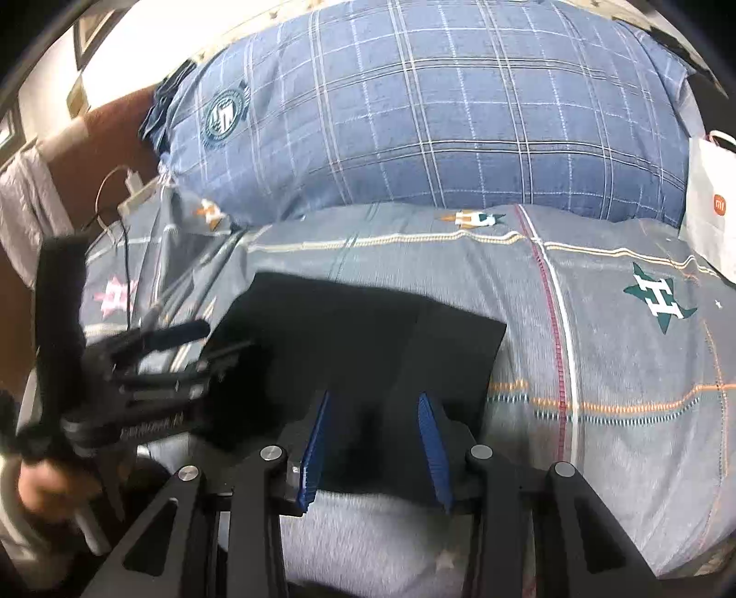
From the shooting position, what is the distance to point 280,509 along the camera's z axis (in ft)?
0.21

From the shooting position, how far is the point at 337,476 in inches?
5.82

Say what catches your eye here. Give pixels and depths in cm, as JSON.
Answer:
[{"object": "pants", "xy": [359, 350], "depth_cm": 17.8}]

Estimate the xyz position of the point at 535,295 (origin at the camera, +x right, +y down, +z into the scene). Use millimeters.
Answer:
(156, -27, 234)

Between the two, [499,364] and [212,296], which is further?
[212,296]

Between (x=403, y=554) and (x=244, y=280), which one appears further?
(x=244, y=280)

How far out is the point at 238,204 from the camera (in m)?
0.52

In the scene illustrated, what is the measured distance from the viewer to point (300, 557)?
14.6 centimetres

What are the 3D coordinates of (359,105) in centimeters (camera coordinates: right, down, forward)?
(-1.7, -36.5, 37.2)

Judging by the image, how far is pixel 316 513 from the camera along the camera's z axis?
166 mm

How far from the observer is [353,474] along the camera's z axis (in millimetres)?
147

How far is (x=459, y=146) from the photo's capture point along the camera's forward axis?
37.1 centimetres

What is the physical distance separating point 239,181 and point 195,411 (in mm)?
534

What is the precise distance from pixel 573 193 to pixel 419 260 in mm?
326

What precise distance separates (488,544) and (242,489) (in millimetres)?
61

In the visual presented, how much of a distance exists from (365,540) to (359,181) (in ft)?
1.61

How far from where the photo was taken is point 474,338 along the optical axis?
0.518 ft

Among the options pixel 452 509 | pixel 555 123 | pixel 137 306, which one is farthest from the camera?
pixel 137 306
